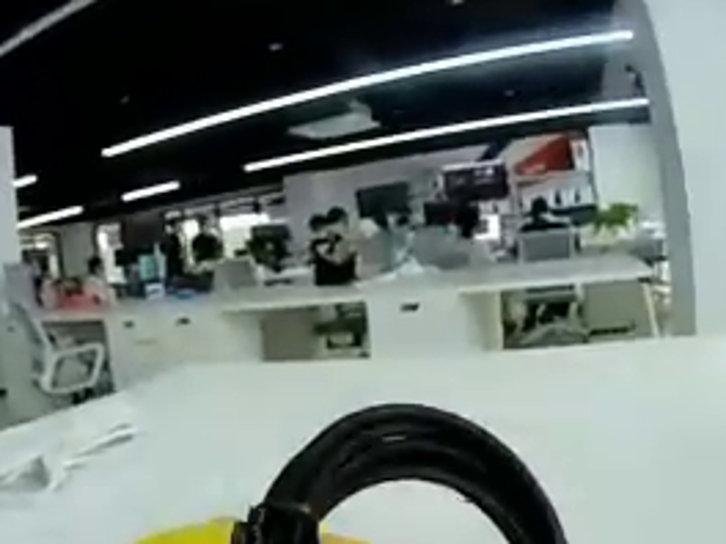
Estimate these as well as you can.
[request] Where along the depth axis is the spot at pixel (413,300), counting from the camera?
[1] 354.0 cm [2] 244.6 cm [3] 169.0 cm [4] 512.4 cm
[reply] [2] 244.6 cm
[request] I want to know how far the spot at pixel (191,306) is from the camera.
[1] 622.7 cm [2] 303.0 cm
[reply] [2] 303.0 cm
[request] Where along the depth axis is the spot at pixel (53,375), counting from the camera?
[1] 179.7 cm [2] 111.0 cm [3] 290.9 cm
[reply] [3] 290.9 cm
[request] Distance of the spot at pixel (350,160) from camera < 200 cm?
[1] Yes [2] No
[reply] [2] No
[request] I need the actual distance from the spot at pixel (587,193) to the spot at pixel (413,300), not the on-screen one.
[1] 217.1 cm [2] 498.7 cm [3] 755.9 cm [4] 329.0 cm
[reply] [4] 329.0 cm
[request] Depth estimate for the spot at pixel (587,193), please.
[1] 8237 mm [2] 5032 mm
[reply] [2] 5032 mm
